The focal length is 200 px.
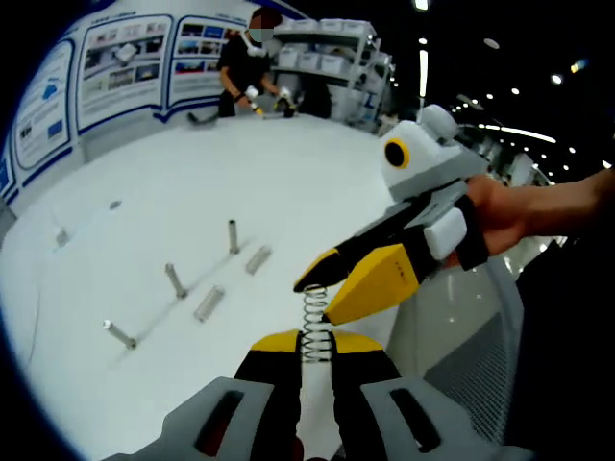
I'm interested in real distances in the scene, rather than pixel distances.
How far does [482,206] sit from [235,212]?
0.384m

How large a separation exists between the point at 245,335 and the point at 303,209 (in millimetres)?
282

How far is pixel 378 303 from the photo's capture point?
0.340 ft

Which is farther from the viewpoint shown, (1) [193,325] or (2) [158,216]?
(2) [158,216]

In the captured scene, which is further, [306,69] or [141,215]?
[306,69]

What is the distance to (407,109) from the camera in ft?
14.528

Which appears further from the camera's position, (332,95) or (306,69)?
(332,95)

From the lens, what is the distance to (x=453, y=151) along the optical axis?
127 millimetres

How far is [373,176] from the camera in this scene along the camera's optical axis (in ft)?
2.227

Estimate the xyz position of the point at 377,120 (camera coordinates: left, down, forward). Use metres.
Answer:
(-1.165, -2.019, 3.052)

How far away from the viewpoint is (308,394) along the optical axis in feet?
0.564

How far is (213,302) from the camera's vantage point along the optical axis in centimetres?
22.9

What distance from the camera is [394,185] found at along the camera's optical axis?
17.5 cm

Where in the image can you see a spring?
(314,311)

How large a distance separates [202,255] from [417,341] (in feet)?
1.129

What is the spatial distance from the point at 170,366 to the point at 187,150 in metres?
0.680

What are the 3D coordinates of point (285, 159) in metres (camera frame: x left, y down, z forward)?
(0.080, -0.244, 0.626)

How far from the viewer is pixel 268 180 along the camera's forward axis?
1.639 ft
